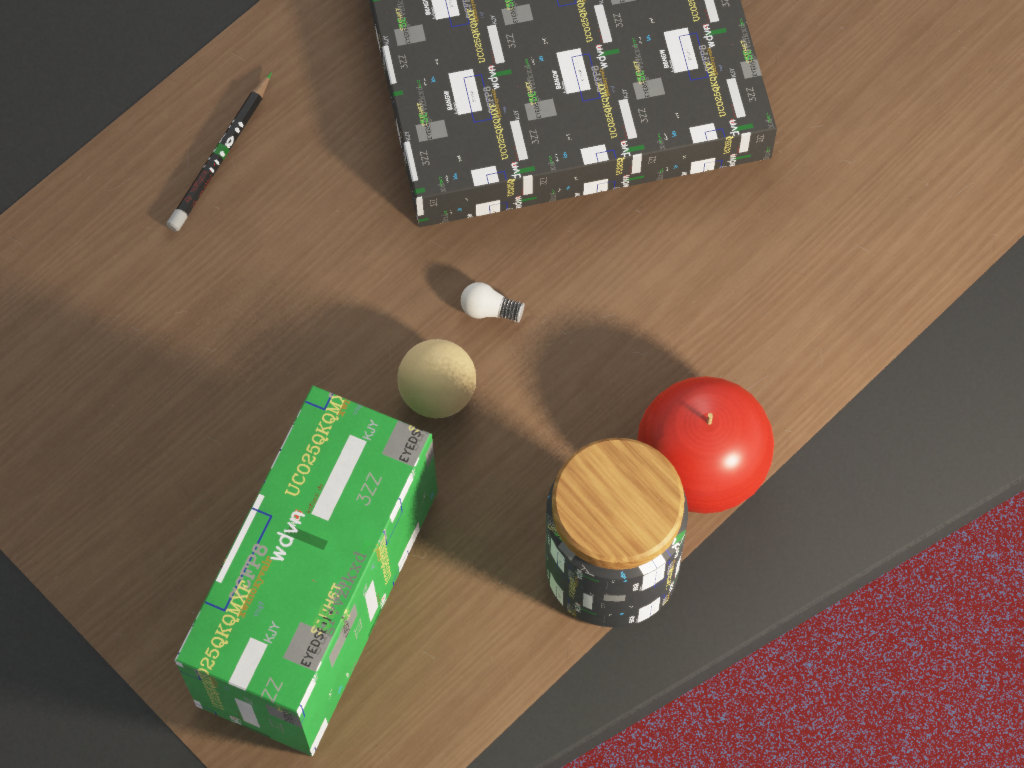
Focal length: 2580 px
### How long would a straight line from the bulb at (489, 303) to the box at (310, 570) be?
0.7 ft.

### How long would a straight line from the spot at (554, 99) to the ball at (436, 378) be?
0.6 ft.

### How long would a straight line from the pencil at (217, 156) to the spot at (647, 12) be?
0.8 ft.

